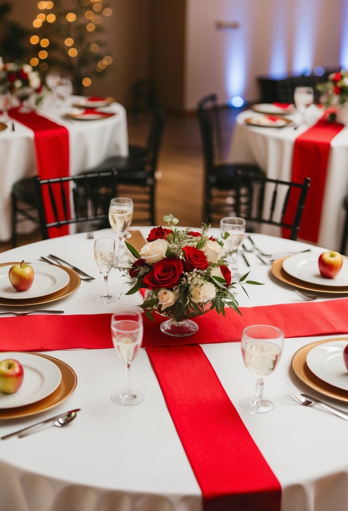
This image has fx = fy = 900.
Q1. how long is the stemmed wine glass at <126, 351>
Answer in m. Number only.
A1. 0.22

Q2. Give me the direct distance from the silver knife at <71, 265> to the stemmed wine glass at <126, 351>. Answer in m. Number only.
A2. 0.66

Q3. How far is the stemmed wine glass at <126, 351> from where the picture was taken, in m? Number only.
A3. 2.14

